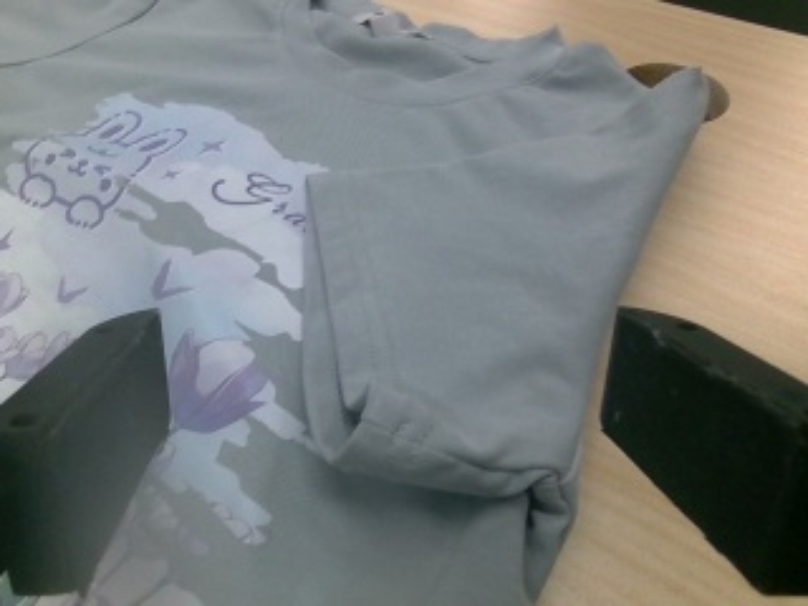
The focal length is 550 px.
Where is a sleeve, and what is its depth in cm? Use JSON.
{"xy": [470, 256], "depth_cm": 20.4}
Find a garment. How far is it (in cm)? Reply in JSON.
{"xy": [301, 170], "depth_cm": 24.2}
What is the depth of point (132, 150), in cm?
24.9
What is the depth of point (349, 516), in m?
0.150
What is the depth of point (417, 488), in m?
0.151
